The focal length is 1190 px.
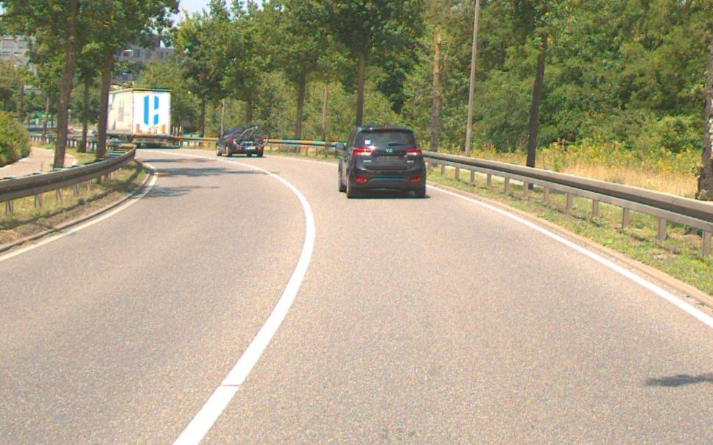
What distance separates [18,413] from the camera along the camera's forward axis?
7032 millimetres

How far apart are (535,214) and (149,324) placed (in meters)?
12.2

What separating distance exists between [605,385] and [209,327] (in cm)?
373

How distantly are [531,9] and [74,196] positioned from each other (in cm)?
1115

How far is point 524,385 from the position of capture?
730 centimetres

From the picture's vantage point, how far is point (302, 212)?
2261 cm

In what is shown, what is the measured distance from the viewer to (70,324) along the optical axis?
10.1 m

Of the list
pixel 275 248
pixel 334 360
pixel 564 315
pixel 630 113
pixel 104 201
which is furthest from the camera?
pixel 630 113

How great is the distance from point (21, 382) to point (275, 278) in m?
5.49

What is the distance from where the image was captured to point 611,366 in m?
7.96

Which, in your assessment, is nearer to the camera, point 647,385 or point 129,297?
point 647,385

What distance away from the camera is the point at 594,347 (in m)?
8.65

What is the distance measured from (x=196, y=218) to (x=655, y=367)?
47.5 ft

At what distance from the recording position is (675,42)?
49778mm

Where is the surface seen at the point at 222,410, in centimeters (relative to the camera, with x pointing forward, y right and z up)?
(694, -75, -101)

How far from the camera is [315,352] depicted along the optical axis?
869 centimetres

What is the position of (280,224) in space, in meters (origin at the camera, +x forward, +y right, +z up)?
(20.00, -1.25, -0.03)

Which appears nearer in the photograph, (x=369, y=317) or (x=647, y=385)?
(x=647, y=385)

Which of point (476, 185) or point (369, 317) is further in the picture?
point (476, 185)

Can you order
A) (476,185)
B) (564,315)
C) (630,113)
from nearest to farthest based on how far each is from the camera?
(564,315) < (476,185) < (630,113)

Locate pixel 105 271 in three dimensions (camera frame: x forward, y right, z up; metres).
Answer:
(13.76, -2.78, -0.51)

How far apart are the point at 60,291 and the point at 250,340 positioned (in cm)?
352

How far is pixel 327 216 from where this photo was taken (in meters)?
21.7
